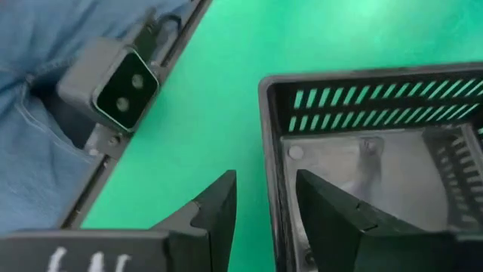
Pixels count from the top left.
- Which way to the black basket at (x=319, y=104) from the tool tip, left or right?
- Right.
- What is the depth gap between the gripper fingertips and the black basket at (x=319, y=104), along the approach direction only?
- 2.9 centimeters.
